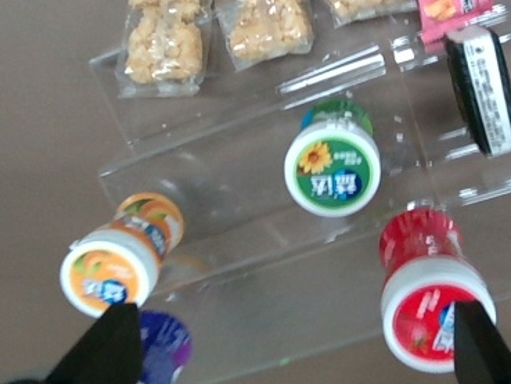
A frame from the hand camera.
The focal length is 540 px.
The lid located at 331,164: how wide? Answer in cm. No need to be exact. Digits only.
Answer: 6
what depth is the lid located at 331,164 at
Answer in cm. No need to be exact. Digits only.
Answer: 31
